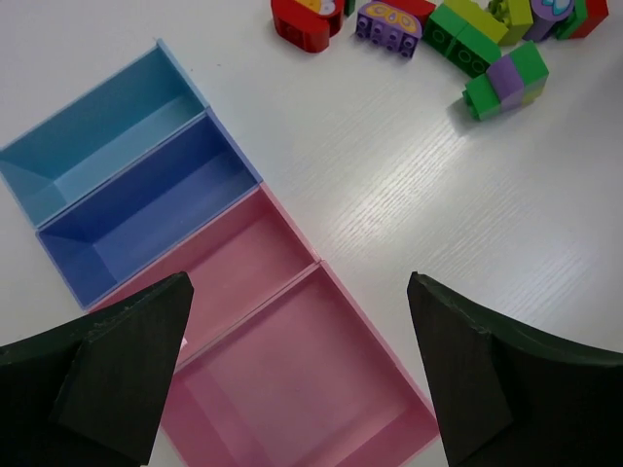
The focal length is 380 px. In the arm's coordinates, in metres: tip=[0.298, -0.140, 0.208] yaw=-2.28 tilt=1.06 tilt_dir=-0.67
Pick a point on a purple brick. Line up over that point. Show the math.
Purple brick: pixel (502, 73)
Where the gripper would land: (320, 295)
Error right in the image ≈ 0.158 m
Error up in the image ≈ 0.183 m
Image right, in the arm's axes = (cos(yaw), sin(yaw)) = (cos(-2.28), sin(-2.28)) = (-0.651, -0.759)
Image up, in the arm's axes = (-sin(yaw), cos(yaw)) = (0.759, -0.651)
Move = error right * image right + error up * image up = 0.158 * (-0.651, -0.759) + 0.183 * (0.759, -0.651) = (0.036, -0.239) m
New position = tip + move = (0.298, -0.140) + (0.036, -0.239) = (0.334, -0.379) m
Length of the move = sqrt(0.036^2 + (-0.239)^2) = 0.242 m
Lined up before moving (within 0.02 m)? 0.242 >= 0.02, so no
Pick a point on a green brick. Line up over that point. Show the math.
Green brick: pixel (481, 99)
Where the gripper would land: (320, 295)
Error right in the image ≈ 0.146 m
Error up in the image ≈ 0.170 m
Image right, in the arm's axes = (cos(yaw), sin(yaw)) = (cos(-2.28), sin(-2.28)) = (-0.651, -0.759)
Image up, in the arm's axes = (-sin(yaw), cos(yaw)) = (0.759, -0.651)
Move = error right * image right + error up * image up = 0.146 * (-0.651, -0.759) + 0.170 * (0.759, -0.651) = (0.034, -0.221) m
New position = tip + move = (0.298, -0.140) + (0.034, -0.221) = (0.332, -0.361) m
Length of the move = sqrt(0.034^2 + (-0.221)^2) = 0.224 m
Lined up before moving (within 0.02 m)? 0.224 >= 0.02, so no
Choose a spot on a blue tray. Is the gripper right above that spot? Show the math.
Blue tray: pixel (196, 174)
Where the gripper would land: (320, 295)
Error right in the image ≈ -0.118 m
Error up in the image ≈ 0.115 m
Image right, in the arm's axes = (cos(yaw), sin(yaw)) = (cos(-2.28), sin(-2.28)) = (-0.651, -0.759)
Image up, in the arm's axes = (-sin(yaw), cos(yaw)) = (0.759, -0.651)
Move = error right * image right + error up * image up = -0.118 * (-0.651, -0.759) + 0.115 * (0.759, -0.651) = (0.164, 0.015) m
New position = tip + move = (0.298, -0.140) + (0.164, 0.015) = (0.462, -0.125) m
Length of the move = sqrt(0.164^2 + 0.015^2) = 0.165 m
Lined up (within 0.02 m)? 0.165 >= 0.02, so no
